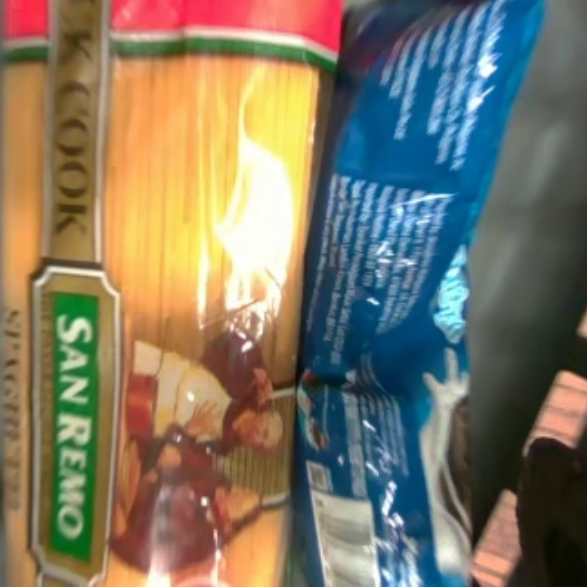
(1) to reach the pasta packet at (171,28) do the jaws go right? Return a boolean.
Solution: False
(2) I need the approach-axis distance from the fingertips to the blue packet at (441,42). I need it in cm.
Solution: 6.0 centimetres.
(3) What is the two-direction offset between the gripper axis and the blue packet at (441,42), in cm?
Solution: Right by 4.7 centimetres, up by 6.0 centimetres.
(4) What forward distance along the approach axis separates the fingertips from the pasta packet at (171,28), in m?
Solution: 0.069 metres.
